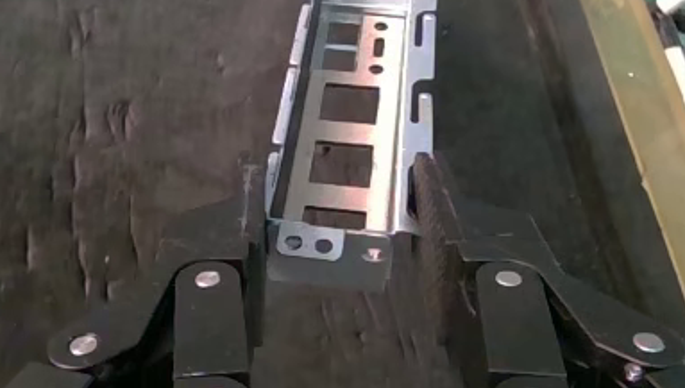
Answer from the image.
Which is nearest the camera out of point (530, 335) and point (523, 108)? Point (530, 335).
Is point (456, 133) set back farther from the camera than point (267, 367)? Yes.
What's the depth of point (126, 126) in this frame? 194 millimeters.
Which is further into the scene, point (328, 297) or point (659, 65)? Point (659, 65).
Please estimate how far point (530, 335) lies from point (523, 108). 177 millimeters.
